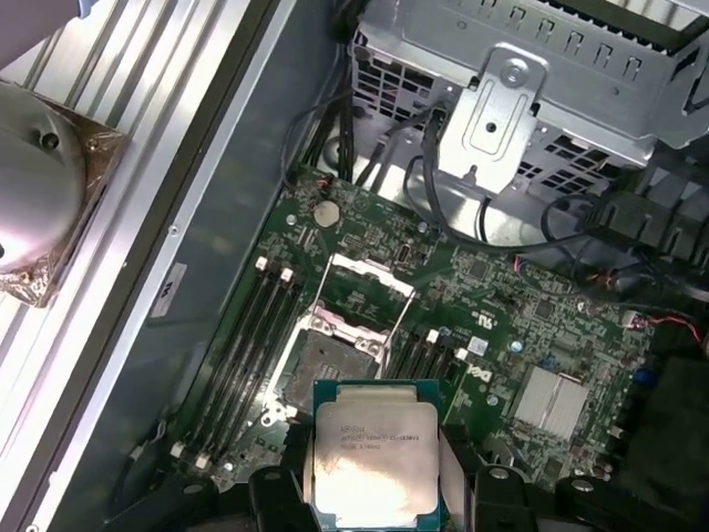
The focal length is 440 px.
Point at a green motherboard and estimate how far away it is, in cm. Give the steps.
Location: (533, 366)
Edge pixels: (228, 308), (602, 475)
Size in the image = √((602 − 228)² + (475 − 308)²) = 410 px
True size ≈ 30.4 cm
Distance = focal length × true size ÷ size in the image = 440 × 30.4 ÷ 410 = 32.6 cm
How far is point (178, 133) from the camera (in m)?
0.368
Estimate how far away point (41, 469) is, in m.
0.182
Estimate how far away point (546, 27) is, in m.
0.263
